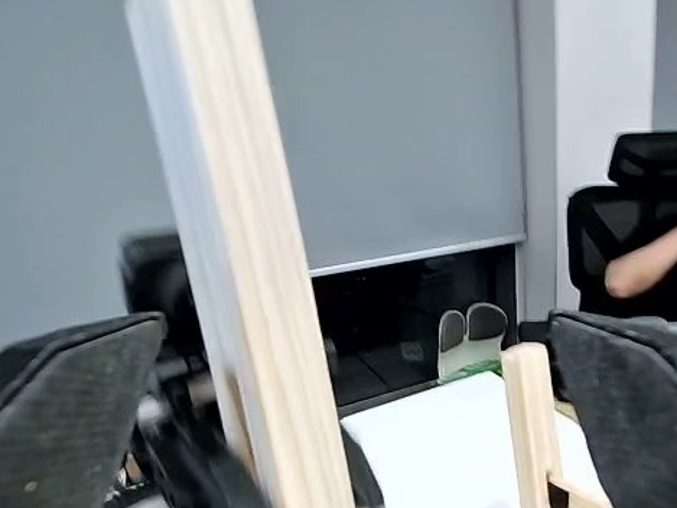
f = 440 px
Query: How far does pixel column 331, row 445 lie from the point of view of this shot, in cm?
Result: 9.9 cm.
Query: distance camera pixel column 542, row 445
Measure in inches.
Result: 12.4 in.
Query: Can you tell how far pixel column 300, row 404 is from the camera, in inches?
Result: 3.7 in.
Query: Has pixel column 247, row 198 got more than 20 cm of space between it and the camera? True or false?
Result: False.
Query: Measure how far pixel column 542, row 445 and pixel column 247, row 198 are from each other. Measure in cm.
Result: 32.1 cm.
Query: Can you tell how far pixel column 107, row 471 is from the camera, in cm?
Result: 7.5 cm.
